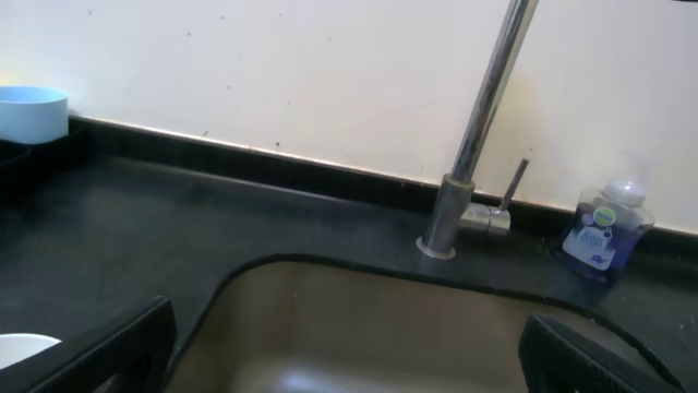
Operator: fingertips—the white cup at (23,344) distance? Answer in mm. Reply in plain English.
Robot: Looks like 264 mm.
